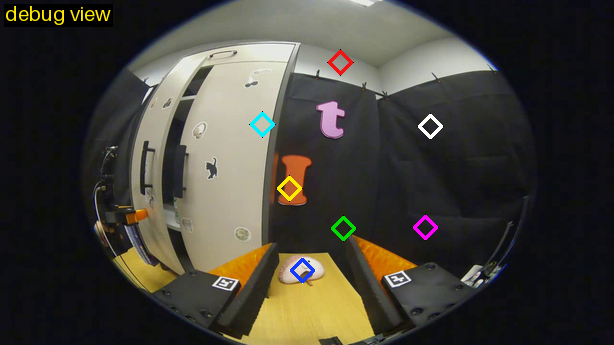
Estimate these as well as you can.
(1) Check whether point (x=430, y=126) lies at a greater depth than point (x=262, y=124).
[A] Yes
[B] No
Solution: [A]
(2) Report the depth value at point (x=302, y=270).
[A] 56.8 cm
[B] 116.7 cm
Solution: [A]
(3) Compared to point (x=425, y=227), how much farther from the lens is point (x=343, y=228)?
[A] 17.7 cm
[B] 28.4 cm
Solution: [B]
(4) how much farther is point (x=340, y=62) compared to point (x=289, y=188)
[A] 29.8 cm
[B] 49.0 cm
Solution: [A]
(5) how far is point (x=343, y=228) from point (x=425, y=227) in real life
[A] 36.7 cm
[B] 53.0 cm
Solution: [B]
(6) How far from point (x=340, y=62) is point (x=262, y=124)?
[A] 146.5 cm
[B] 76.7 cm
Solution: [A]
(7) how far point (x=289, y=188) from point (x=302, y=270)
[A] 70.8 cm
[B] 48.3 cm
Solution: [B]
